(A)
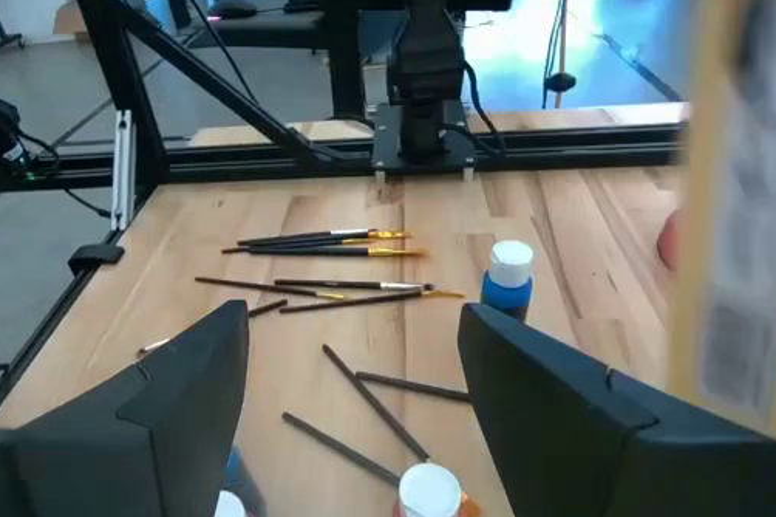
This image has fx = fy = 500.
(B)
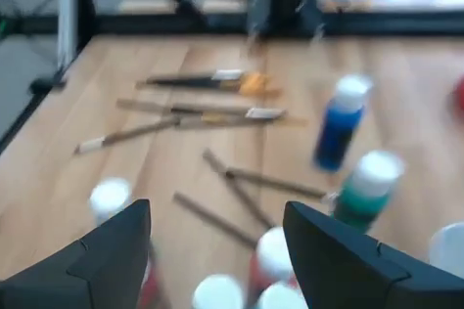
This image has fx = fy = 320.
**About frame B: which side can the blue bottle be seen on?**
Right

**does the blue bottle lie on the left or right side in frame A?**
Right

